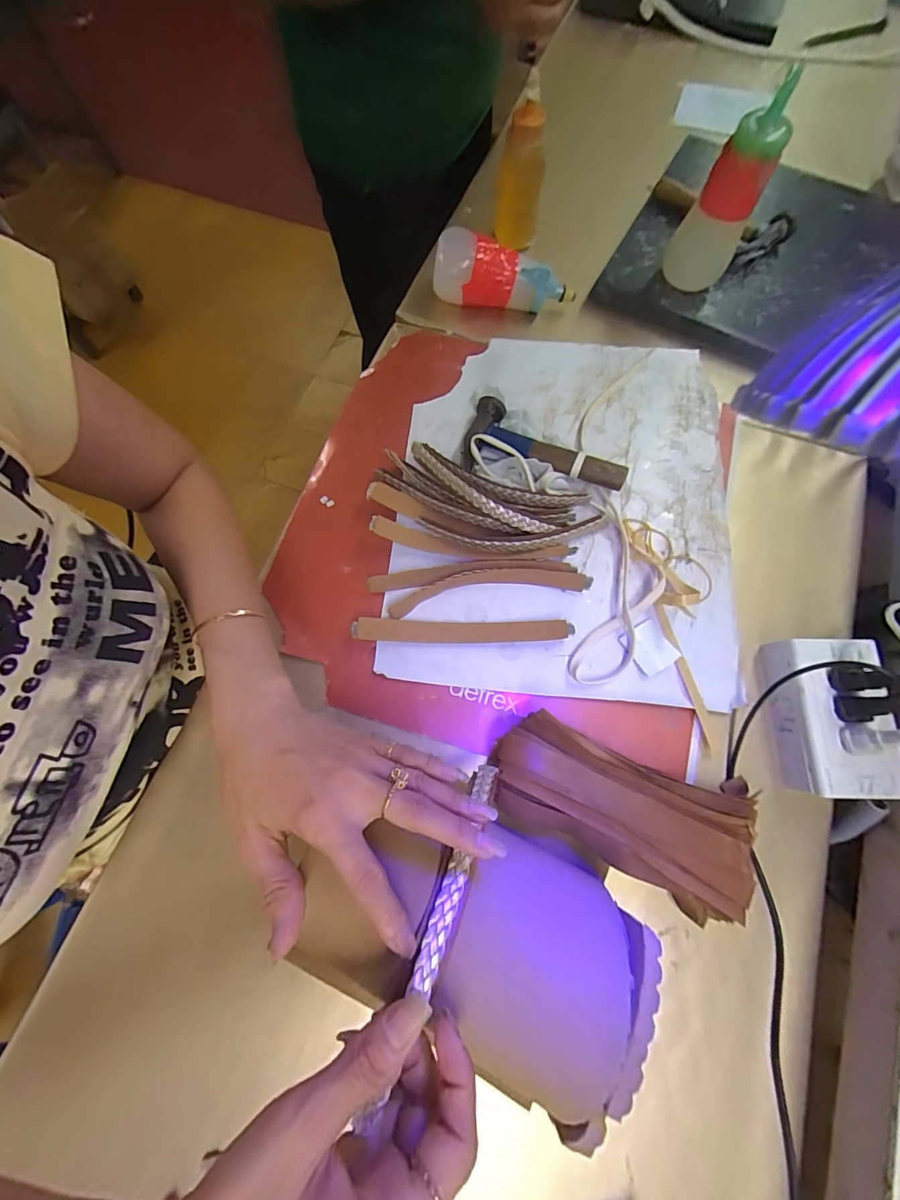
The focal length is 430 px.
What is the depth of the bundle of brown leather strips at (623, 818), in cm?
32.2
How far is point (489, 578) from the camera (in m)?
0.382
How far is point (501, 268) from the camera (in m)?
0.449
